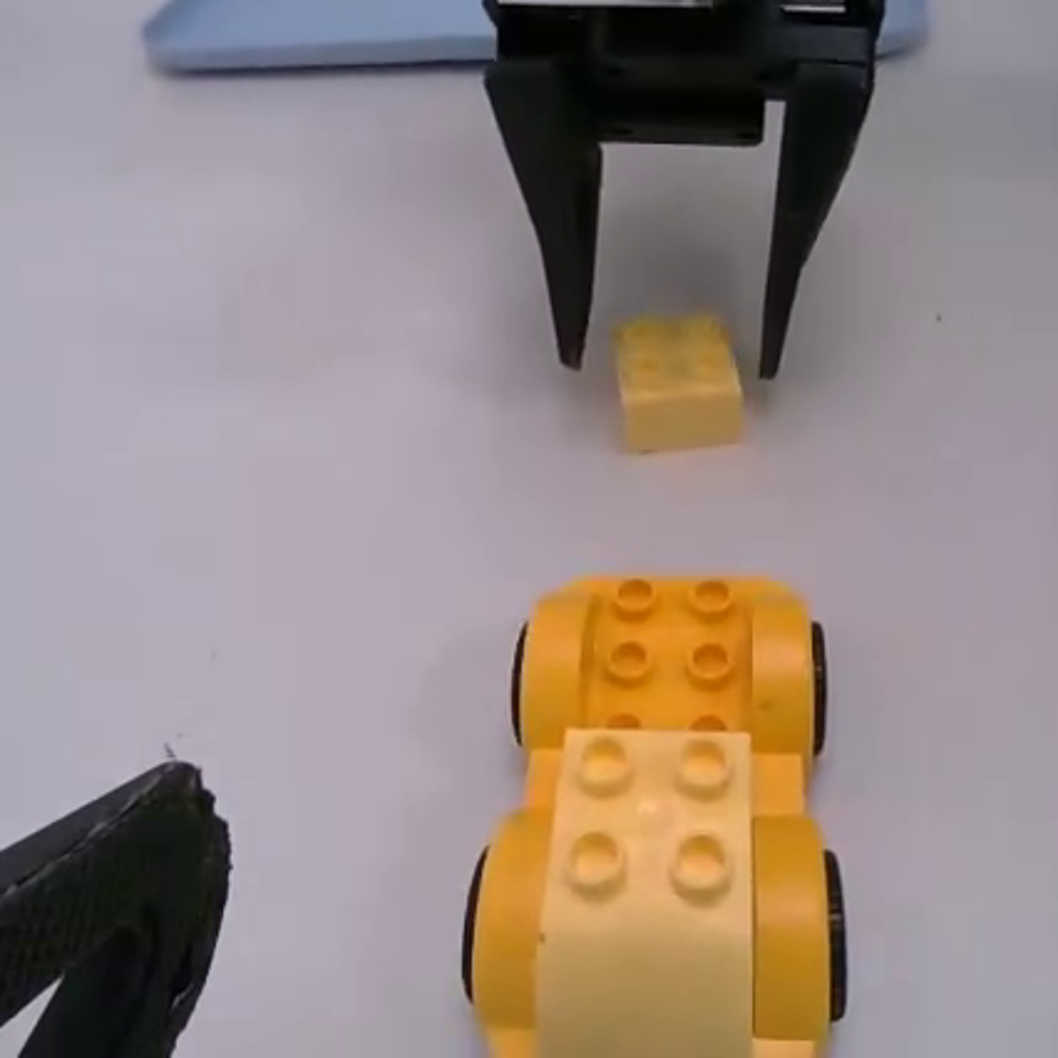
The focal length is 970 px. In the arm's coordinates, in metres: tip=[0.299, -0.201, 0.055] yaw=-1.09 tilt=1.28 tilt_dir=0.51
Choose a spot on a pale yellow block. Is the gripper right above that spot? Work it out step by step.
Pale yellow block: pixel (649, 885)
Spot straight below the gripper: (723, 1029)
Gap right in the image: about -0.010 m
Gap up in the image: about 0.019 m
Image right, in the arm's axes = (cos(yaw), sin(yaw)) = (cos(-1.09), sin(-1.09)) = (0.462, -0.887)
Image up, in the arm's axes = (-sin(yaw), cos(yaw)) = (0.887, 0.462)
Move = gap right * image right + gap up * image up = -0.010 * (0.462, -0.887) + 0.019 * (0.887, 0.462) = (0.012, 0.018) m
Goal = tip + move = (0.299, -0.201) + (0.012, 0.018) = (0.311, -0.183) m
Length of the move = sqrt(0.012^2 + 0.018^2) = 0.022 m
Lined up (within 0.02 m)? 0.022 >= 0.02, so no
